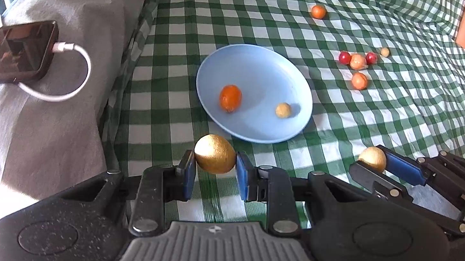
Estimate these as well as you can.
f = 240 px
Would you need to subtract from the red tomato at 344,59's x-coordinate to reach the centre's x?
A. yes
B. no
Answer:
A
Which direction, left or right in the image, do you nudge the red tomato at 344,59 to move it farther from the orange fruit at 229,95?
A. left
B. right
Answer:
B
